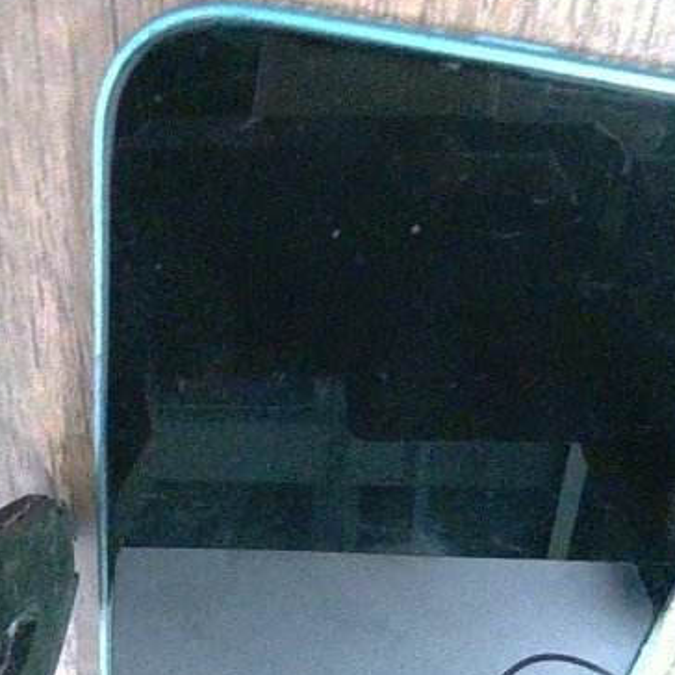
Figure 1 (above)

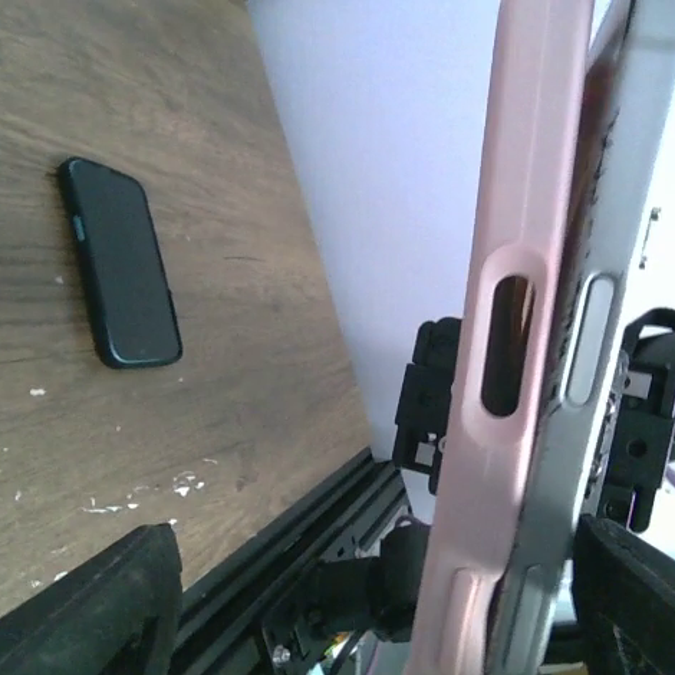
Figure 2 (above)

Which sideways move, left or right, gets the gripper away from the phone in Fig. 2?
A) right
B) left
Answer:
A
